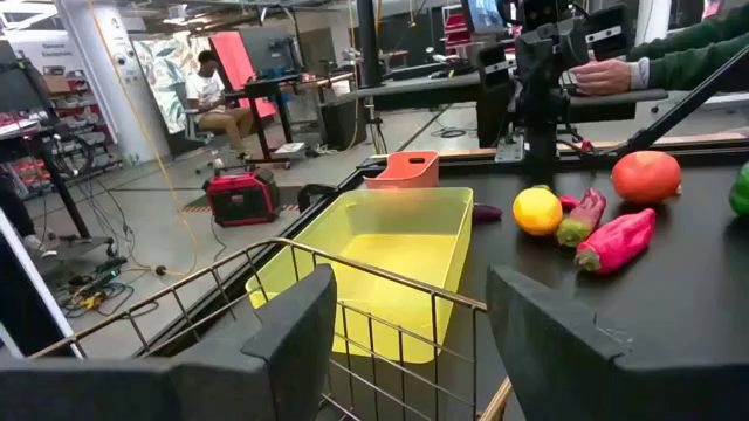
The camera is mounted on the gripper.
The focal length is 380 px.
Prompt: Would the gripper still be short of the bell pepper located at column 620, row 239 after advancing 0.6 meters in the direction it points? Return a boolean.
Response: False

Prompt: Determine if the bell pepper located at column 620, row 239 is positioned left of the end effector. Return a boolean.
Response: False

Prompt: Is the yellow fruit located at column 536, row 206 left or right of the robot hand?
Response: Right

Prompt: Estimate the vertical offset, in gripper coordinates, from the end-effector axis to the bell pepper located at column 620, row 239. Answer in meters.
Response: 0.104 meters down

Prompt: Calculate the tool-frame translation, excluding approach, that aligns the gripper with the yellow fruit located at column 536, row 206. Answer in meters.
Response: 0.182 meters right, 0.093 meters down

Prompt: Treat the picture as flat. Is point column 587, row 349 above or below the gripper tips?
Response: Below

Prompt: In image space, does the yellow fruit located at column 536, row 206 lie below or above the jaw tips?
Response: Above

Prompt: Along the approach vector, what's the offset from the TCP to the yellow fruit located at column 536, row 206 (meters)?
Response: Roughly 0.340 meters

